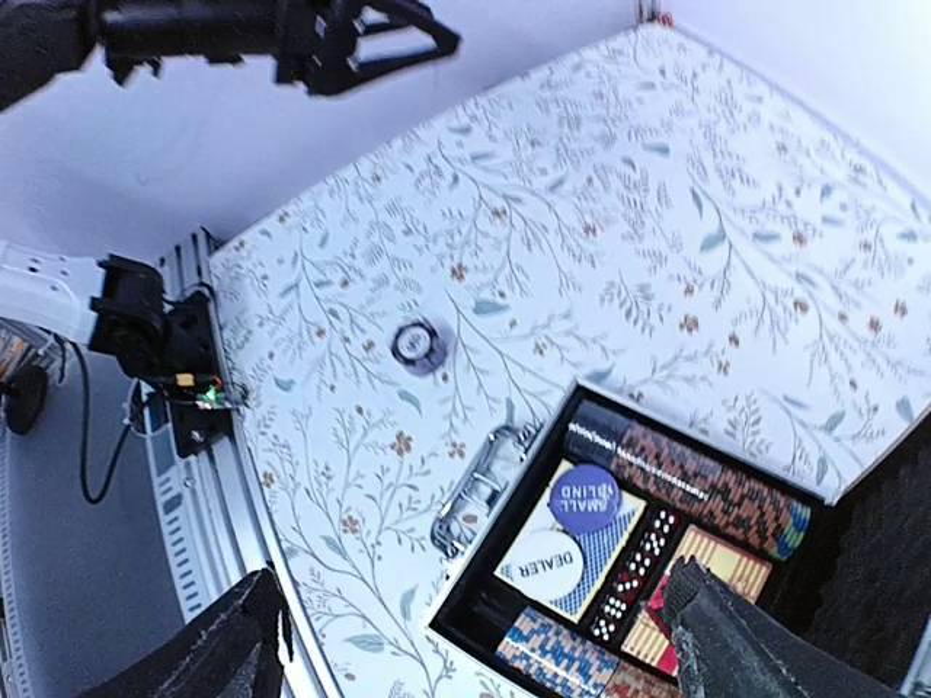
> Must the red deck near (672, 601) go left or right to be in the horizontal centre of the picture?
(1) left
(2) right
(1)
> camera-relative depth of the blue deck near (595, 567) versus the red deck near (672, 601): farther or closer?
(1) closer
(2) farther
(2)
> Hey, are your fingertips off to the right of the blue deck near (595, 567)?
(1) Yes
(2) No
(2)
